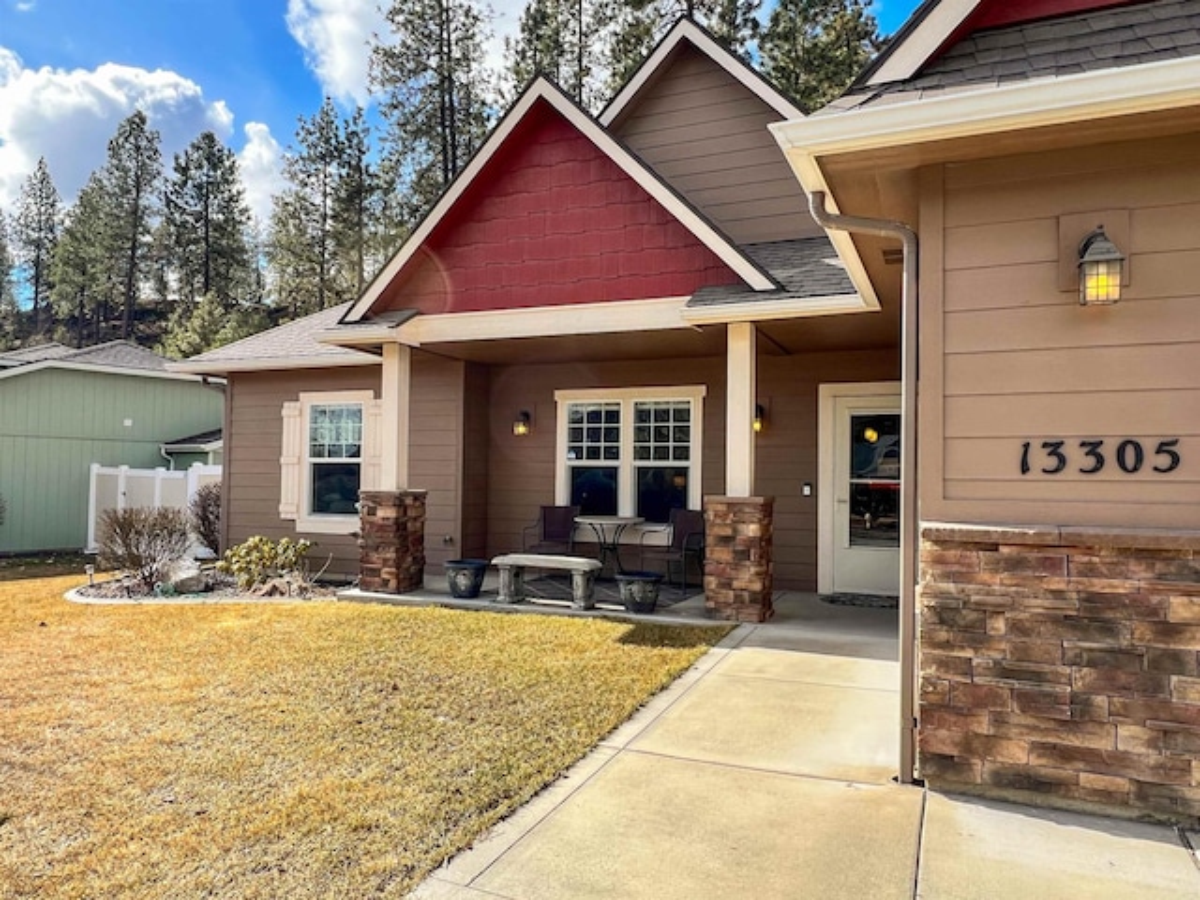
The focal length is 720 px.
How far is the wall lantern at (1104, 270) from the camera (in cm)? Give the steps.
Opposite edges: (1100, 225), (1100, 305)
Real size: about 32.7 cm
Size in pixels = 305 - 225 = 80 px
Depth = focal length * real size / size in pixels = 720 * 32.7 / 80 = 294.3 cm
